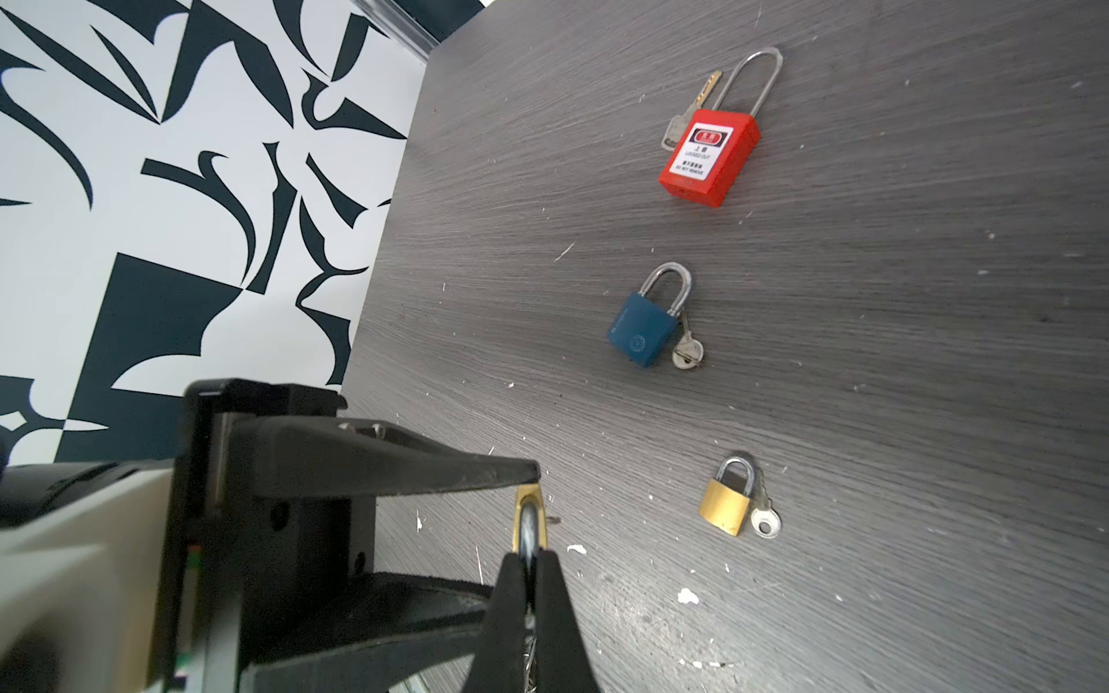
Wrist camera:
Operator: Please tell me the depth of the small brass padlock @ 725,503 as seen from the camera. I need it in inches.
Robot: 7.7 inches
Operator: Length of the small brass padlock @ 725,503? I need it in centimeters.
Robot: 3.6 centimeters
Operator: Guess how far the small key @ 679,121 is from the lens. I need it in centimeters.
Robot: 27.4 centimeters
